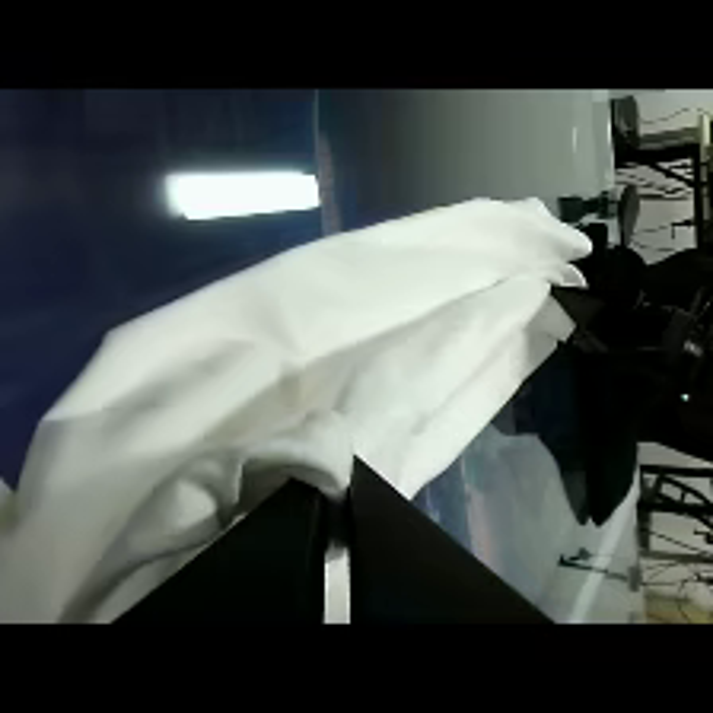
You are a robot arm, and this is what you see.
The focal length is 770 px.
What's the distance between pixel (128, 157) and pixel (170, 163)?
a: 1 cm
b: 7 cm
c: 4 cm
d: 2 cm
=> d
what depth is pixel (128, 157) at
a: 27 cm
b: 13 cm
=> a
Find the distance between pixel (36, 367) and the camera.
a: 9 cm
b: 24 cm
c: 15 cm
=> b
how far apart pixel (36, 367) and pixel (52, 278)
a: 5 cm
b: 3 cm
=> b
What's the length of the vector from pixel (459, 112) to pixel (103, 192)?
a: 65 cm
b: 35 cm
c: 19 cm
=> b
